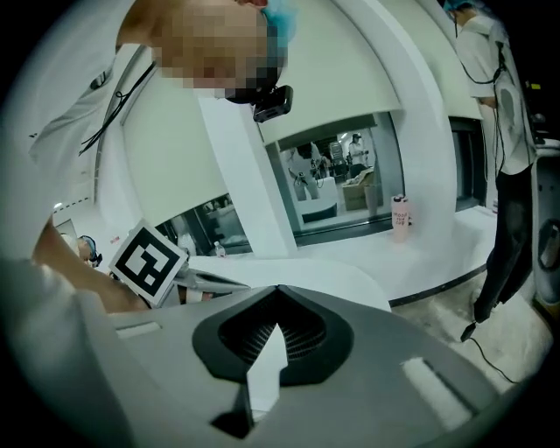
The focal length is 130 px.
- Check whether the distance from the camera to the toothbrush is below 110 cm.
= not in this picture
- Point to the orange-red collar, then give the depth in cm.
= no orange-red collar in view
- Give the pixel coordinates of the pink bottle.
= (402, 216)
